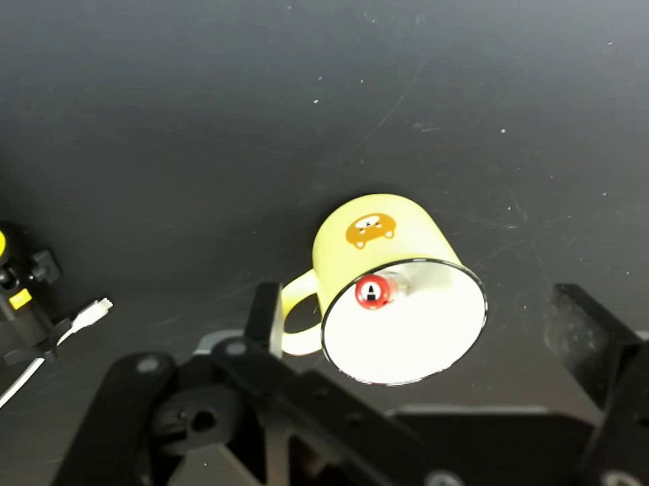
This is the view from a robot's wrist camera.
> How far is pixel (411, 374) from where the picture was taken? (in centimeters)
29.7
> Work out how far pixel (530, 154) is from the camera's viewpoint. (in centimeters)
32.5
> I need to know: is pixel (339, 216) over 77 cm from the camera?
no
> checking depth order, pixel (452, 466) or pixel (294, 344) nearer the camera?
pixel (452, 466)
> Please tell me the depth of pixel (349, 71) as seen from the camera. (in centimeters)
28.0
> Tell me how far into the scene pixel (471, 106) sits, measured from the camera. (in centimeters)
30.2
